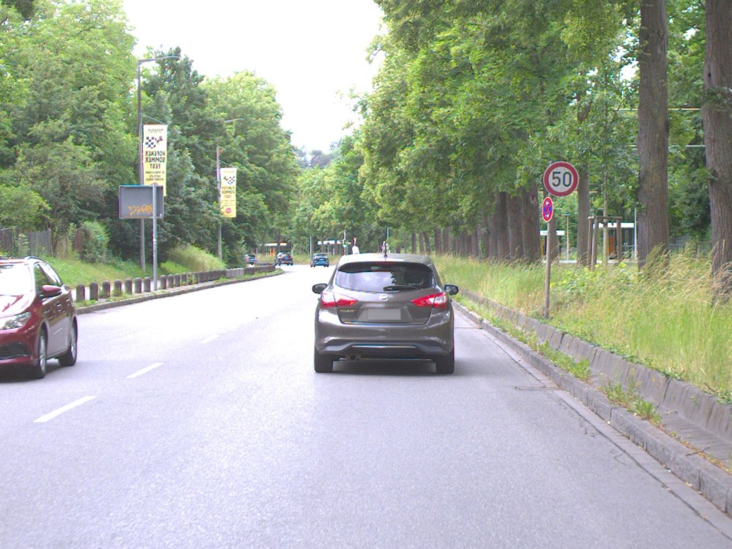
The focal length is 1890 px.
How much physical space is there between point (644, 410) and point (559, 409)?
7.02ft

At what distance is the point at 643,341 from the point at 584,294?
32.3 feet

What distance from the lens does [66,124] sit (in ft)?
262

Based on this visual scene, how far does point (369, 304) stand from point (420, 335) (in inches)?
28.3

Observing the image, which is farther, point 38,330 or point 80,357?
point 80,357

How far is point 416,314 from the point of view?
22.6 meters

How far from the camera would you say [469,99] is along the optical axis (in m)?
53.0

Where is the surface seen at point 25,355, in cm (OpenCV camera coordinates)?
(-404, 96, 2252)

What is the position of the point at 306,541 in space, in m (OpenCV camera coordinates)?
(-0.31, 1.41, 10.08)

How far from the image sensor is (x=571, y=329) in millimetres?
28124

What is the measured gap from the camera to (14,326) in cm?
2259

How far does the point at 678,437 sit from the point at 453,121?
125ft

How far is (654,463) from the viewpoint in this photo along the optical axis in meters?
13.9

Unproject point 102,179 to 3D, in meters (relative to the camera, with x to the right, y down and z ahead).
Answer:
(-11.10, -3.97, 80.04)

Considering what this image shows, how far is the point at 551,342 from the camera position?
91.5 ft

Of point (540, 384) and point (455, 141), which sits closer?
point (540, 384)

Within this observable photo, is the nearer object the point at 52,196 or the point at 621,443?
the point at 621,443

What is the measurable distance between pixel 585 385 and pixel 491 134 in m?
33.4

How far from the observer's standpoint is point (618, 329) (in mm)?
25191

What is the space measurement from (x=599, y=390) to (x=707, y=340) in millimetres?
2474

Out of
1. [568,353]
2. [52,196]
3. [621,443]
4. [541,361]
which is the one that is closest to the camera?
[621,443]

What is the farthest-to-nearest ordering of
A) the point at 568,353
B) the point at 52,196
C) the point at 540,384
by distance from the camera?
1. the point at 52,196
2. the point at 568,353
3. the point at 540,384

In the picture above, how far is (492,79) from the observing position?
48.1 m
